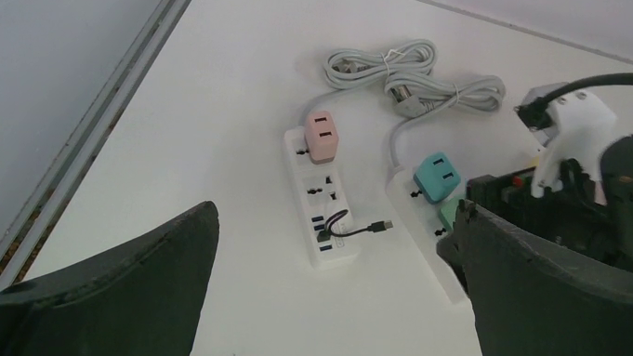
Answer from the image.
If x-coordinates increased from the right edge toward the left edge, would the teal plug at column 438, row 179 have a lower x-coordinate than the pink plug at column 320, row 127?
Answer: yes
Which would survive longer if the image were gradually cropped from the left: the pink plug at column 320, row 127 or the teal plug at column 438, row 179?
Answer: the teal plug
